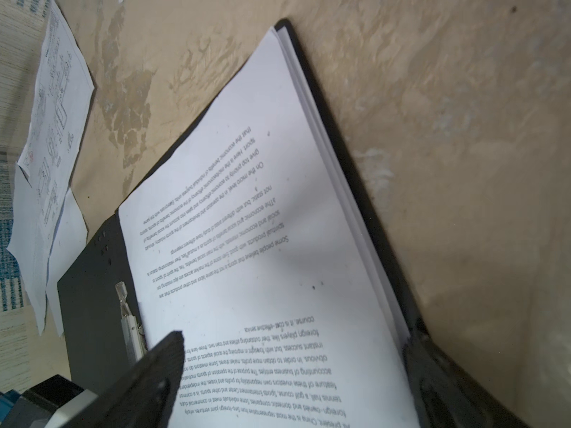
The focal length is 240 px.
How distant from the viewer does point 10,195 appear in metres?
0.64

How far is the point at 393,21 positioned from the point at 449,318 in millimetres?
116

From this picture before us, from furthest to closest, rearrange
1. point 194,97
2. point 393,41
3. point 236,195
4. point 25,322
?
point 25,322 > point 194,97 > point 236,195 > point 393,41

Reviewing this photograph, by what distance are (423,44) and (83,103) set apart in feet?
1.22

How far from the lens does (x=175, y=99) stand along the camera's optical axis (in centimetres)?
19.1

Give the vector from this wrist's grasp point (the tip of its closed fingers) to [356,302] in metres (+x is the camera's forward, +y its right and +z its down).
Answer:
(0.017, 0.031, -0.010)

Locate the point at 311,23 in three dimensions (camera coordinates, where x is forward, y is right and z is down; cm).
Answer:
(12.0, 1.4, -9.0)

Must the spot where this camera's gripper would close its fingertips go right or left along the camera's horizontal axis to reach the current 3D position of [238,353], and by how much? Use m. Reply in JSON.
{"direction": "left", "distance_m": 0.033}

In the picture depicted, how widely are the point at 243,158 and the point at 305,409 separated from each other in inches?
5.41

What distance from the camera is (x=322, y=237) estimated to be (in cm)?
12.1

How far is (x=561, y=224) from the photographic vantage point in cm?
7.3

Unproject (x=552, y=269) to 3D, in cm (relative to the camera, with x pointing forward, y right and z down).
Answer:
(7.5, 8.7, 1.7)

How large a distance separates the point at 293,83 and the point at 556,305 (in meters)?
0.14

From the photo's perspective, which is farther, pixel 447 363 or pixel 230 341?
pixel 230 341

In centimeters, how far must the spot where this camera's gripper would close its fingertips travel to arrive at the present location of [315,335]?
3.5

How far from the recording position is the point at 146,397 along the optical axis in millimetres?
74

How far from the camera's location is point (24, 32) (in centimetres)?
42.7

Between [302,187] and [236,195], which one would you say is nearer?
[302,187]

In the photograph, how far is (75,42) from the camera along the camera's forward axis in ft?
1.02

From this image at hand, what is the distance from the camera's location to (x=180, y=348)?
95mm

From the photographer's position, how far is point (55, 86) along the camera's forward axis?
1.203 ft

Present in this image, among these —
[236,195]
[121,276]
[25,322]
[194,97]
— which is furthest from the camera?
[25,322]

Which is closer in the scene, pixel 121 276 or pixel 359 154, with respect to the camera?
pixel 359 154

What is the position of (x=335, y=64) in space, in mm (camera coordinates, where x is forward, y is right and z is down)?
(114, 25, -68)

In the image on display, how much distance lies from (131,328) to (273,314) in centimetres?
17.4

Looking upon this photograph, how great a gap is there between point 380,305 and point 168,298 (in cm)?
17.0

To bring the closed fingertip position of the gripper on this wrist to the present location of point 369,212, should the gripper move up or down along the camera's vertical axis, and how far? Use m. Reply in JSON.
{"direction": "up", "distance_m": 0.050}
